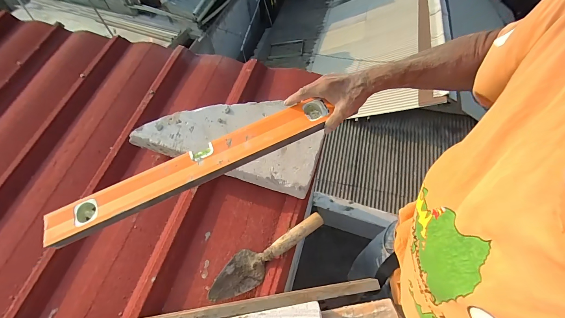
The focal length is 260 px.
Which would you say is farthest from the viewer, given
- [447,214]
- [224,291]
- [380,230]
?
[380,230]

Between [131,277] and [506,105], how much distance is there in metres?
0.715

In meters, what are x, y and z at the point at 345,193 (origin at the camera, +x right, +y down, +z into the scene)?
(0.287, 0.157, 1.174)

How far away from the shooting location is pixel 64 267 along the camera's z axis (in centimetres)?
59.4

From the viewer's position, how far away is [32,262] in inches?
24.57

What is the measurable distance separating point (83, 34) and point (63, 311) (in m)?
0.905

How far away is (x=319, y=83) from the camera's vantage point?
0.438 m

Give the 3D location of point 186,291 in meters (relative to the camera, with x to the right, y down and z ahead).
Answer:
(-0.206, 0.285, 0.552)

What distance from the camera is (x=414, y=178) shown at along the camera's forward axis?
1131 millimetres

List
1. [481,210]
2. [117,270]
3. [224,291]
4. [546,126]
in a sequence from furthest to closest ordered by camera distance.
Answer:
[117,270]
[224,291]
[481,210]
[546,126]

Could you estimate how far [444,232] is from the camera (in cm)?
26.5

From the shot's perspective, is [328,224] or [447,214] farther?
[328,224]

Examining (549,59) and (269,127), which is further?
(269,127)

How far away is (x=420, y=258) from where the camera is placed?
0.997 feet

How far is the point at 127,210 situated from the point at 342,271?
1043 mm

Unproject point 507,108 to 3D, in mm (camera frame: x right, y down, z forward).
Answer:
(192, -43, 218)

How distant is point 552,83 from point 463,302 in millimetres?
193

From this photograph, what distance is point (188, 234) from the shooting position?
0.593 m

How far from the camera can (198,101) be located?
804mm

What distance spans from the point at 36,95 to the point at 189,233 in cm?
73.3

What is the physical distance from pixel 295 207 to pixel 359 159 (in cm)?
62.0

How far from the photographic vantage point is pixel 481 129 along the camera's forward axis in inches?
9.55

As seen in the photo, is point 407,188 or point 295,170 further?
point 407,188
